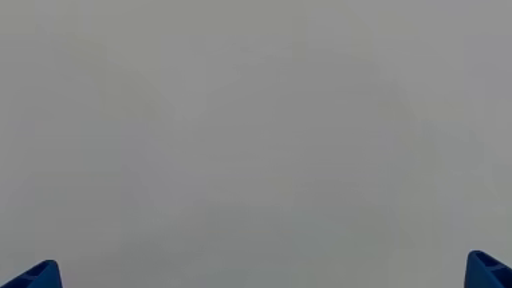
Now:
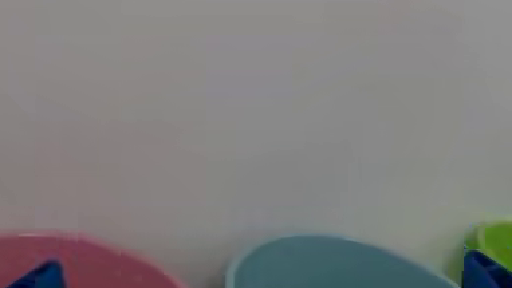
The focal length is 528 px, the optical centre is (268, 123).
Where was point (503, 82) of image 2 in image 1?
out of view
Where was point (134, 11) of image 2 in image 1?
out of view
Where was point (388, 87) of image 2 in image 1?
[333, 176]
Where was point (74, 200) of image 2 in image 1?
out of view
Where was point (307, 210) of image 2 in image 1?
out of view
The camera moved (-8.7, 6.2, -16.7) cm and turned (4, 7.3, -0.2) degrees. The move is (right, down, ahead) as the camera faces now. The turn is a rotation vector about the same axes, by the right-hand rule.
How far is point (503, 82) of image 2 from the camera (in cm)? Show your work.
Match in image 1: out of view, so can't triangulate
Estimated depth ≈ 42.5 cm
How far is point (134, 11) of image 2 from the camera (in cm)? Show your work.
Match in image 1: out of view, so can't triangulate
Estimated depth ≈ 29.0 cm
